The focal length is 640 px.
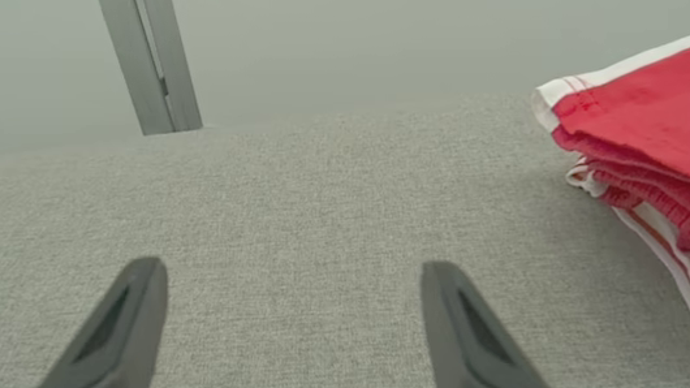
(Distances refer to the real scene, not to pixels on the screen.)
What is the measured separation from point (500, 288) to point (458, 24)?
512 mm

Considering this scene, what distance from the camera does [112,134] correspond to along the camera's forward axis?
0.766m

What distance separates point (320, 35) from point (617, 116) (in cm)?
49.3

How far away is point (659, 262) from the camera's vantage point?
0.270 metres

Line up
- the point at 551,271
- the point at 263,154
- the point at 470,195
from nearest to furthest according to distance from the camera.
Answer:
the point at 551,271, the point at 470,195, the point at 263,154

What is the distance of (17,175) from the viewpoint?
41.3cm

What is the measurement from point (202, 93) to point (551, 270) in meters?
0.558

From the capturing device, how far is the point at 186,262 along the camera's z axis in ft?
0.972

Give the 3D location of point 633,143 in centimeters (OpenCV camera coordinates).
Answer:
(9.6, -1.6, 22.9)

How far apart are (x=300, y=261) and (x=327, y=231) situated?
0.024 m

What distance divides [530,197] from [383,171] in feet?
0.252

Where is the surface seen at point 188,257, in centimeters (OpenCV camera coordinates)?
(-7.4, 3.1, 30.0)

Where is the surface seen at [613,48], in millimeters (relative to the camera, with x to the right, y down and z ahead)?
(290, -156, 746)

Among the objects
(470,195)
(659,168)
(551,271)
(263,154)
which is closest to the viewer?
(659,168)

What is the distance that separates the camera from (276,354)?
0.798ft

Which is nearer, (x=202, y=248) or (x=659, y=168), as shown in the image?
(x=659, y=168)

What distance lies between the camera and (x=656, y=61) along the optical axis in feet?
0.941

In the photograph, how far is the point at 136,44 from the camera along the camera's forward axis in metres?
0.716

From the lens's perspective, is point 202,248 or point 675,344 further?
point 202,248

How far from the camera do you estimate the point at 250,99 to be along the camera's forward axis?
756mm

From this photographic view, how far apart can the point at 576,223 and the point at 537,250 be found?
27 mm

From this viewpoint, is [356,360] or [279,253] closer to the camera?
[356,360]

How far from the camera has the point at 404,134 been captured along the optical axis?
15.63 inches
